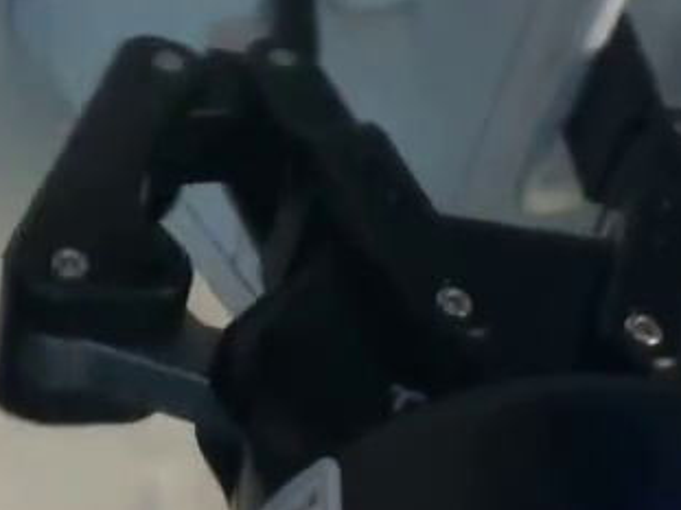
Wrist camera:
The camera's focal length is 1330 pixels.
Point column 441, row 114 is at a depth of 31.9 centimeters.
Point column 432, row 95 is at a depth of 31.9 centimeters.
Point column 49, row 86 is at a depth of 55.1 centimeters.
Point column 447, row 132 is at a depth of 31.8 centimeters.
Point column 452, row 136 is at a depth of 31.8 centimeters.
Point column 520, row 110 is at a depth of 29.7 centimeters.
As the crow flies, point column 441, row 114 to point column 555, row 5 is 4.8 centimeters.
